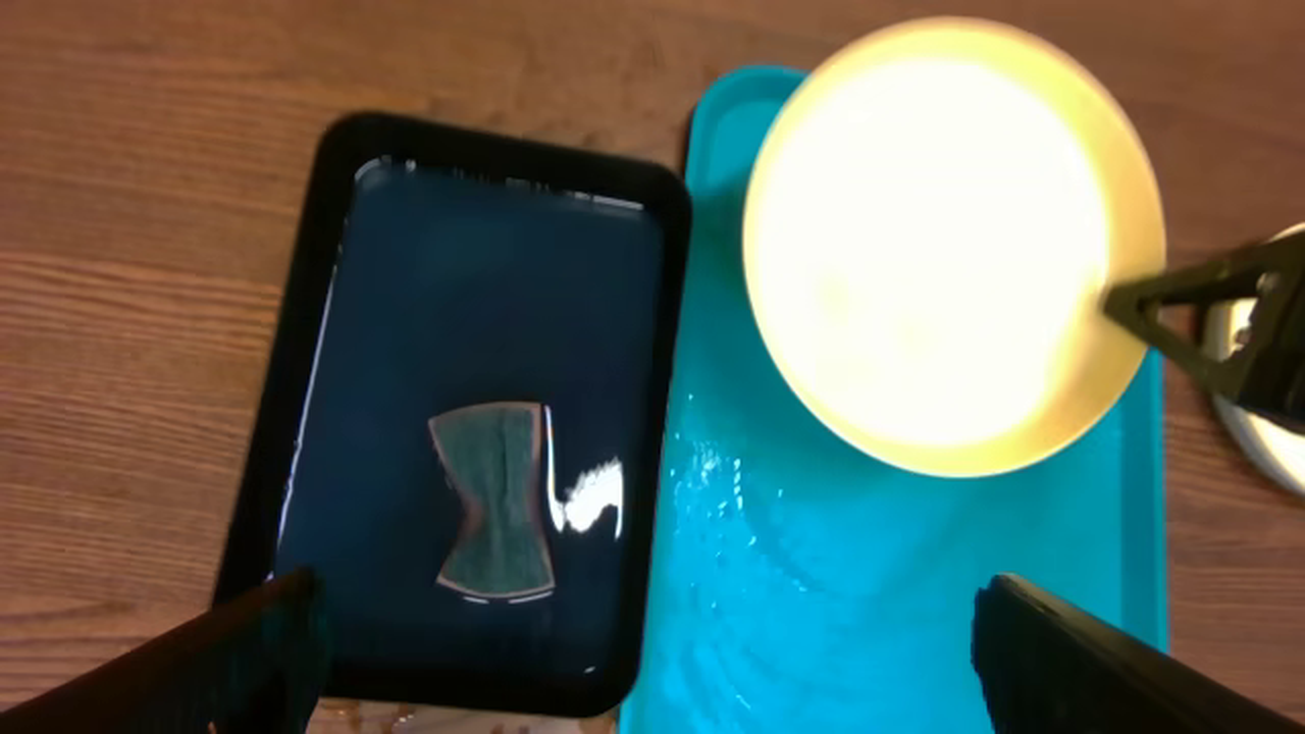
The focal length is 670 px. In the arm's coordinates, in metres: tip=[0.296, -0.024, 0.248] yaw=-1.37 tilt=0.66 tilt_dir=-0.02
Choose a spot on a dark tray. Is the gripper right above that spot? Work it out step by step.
Dark tray: at (492, 296)
Going straight down, the gripper lands at: (571, 523)
Gap right in the picture: about -0.045 m
Gap up in the picture: about 0.117 m
Picture right, in the arm's axes = (cos(yaw), sin(yaw)) = (cos(-1.37), sin(-1.37)) = (0.199, -0.980)
Picture up, in the arm's axes = (-sin(yaw), cos(yaw)) = (0.980, 0.199)
Move = gap right * picture right + gap up * picture up = -0.045 * (0.199, -0.980) + 0.117 * (0.980, 0.199) = (0.106, 0.067) m
New position = tip + move = (0.296, -0.024) + (0.106, 0.067) = (0.402, 0.043) m
Length of the move = sqrt(0.106^2 + 0.067^2) = 0.125 m
Lined up (within 0.02 m)? 0.125 >= 0.02, so no
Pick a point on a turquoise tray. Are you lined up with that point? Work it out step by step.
Turquoise tray: at (826, 553)
Going straight down, the gripper lands at: (571, 523)
Gap right in the picture: about 0.140 m
Gap up in the picture: about -0.016 m
Picture right, in the arm's axes = (cos(yaw), sin(yaw)) = (cos(-1.37), sin(-1.37)) = (0.199, -0.980)
Picture up, in the arm's axes = (-sin(yaw), cos(yaw)) = (0.980, 0.199)
Move = gap right * picture right + gap up * picture up = 0.140 * (0.199, -0.980) + (-0.016) * (0.980, 0.199) = (0.012, -0.140) m
New position = tip + move = (0.296, -0.024) + (0.012, -0.140) = (0.308, -0.164) m
Length of the move = sqrt(0.012^2 + (-0.140)^2) = 0.141 m
Lined up (within 0.02 m)? 0.141 >= 0.02, so no
